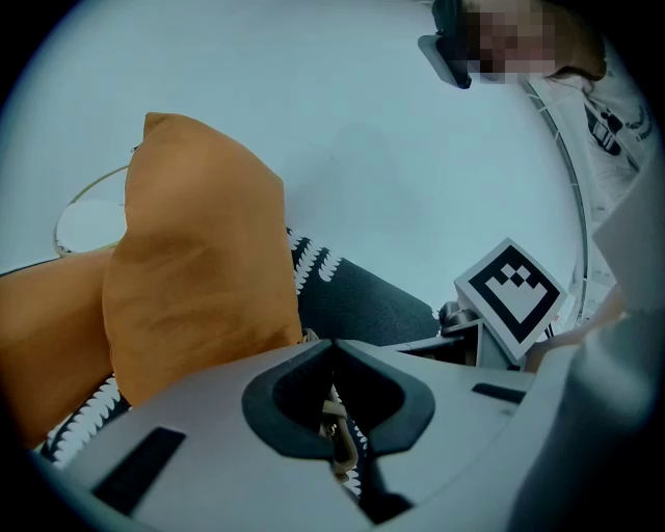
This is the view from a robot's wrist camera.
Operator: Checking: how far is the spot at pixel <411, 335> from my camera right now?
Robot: It's roughly 500 mm from the lens.
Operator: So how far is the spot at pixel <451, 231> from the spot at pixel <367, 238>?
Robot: Just about 366 mm.
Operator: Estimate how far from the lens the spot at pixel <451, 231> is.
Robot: Maybe 546 mm.
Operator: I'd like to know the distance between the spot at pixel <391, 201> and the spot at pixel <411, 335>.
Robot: About 482 mm, straight-line.
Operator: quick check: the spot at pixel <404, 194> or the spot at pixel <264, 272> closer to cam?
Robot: Closer: the spot at pixel <264, 272>
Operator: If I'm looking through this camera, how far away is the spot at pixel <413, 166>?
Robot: It's about 486 mm away.
